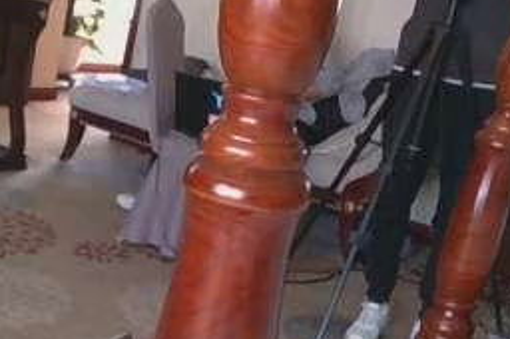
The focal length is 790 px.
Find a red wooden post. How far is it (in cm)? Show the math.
Pixel: (267, 60)
Opposite edges: (217, 35), (322, 55)
Size in the image = sqrt((322 - 217)^2 + (55 - 35)^2) = 107 px
Actual size ≈ 7.1 cm
Depth = focal length * actual size / size in the image = 790 * 7.1 / 107 = 52.4 cm
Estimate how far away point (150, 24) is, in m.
2.84
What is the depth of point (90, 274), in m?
2.55
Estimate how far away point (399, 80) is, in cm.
232.5
